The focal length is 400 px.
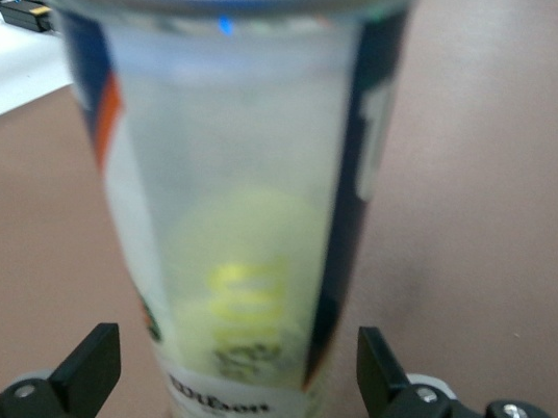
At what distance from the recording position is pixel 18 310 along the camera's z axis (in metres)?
0.252

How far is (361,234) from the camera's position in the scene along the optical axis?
1.032ft

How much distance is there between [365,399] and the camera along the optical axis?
0.459 ft

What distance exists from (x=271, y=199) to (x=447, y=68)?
567 mm

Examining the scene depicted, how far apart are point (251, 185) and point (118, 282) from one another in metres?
0.217

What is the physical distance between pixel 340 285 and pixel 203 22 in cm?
8.6

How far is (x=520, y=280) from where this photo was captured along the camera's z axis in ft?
0.942

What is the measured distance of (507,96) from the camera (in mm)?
504

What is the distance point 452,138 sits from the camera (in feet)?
1.397

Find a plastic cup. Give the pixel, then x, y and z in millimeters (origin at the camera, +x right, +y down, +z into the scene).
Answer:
(242, 288), at (-9, 20, 103)

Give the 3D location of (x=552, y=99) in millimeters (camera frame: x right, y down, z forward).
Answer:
(337, -136, 503)

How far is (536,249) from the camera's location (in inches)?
12.21

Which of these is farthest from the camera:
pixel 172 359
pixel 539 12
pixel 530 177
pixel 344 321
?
pixel 539 12

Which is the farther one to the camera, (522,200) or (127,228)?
(522,200)

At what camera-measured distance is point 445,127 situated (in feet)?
1.450

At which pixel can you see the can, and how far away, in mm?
[242, 152], 84 mm

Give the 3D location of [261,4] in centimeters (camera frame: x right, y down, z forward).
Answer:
(-0.3, -3.7, 7.1)

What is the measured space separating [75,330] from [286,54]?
0.234 meters

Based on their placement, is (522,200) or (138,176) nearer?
(138,176)
